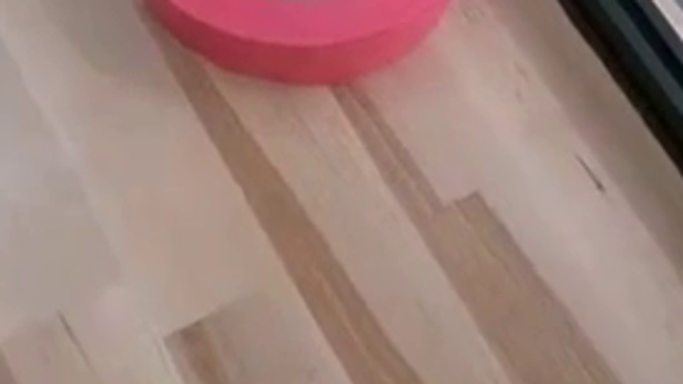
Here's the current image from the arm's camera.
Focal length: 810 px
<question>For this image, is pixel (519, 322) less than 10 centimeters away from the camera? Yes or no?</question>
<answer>no</answer>
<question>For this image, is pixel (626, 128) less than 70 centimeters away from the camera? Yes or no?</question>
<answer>yes</answer>
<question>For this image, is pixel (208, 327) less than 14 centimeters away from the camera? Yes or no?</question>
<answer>no</answer>
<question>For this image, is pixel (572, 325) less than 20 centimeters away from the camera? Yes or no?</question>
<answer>no</answer>
